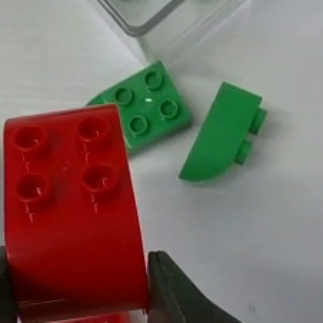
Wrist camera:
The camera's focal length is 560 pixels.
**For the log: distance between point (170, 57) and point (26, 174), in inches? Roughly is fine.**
7 inches

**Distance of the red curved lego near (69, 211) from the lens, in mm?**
131 millimetres

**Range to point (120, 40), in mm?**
295 millimetres

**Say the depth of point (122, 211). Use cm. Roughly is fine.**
13 centimetres

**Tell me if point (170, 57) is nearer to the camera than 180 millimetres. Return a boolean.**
False

